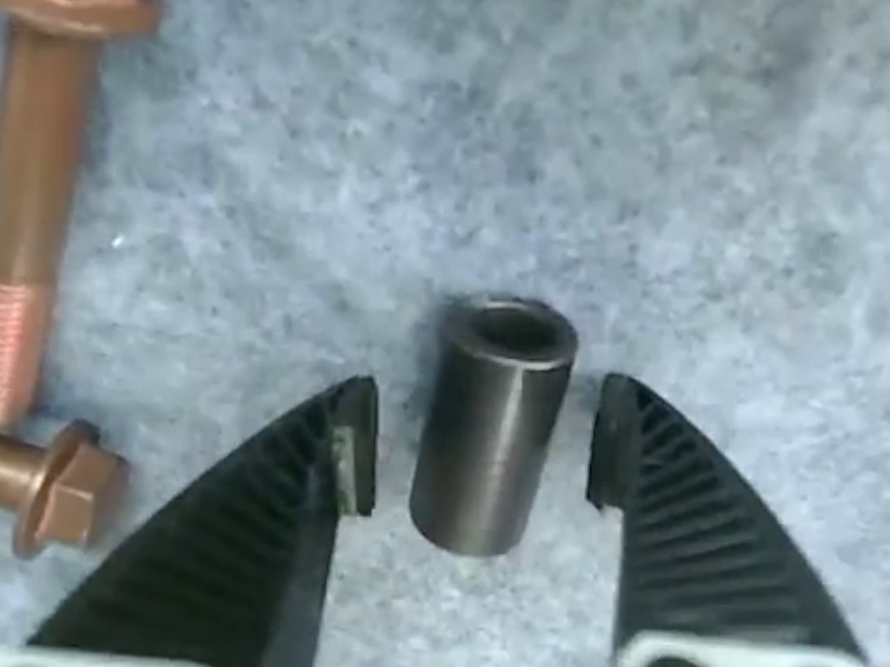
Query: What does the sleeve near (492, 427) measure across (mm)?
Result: 17 mm
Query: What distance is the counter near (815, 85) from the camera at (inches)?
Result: 4.1 in
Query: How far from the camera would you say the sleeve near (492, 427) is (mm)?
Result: 106 mm
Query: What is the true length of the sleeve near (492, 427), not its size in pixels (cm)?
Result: 3.5 cm
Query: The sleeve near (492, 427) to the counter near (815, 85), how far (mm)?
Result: 58 mm
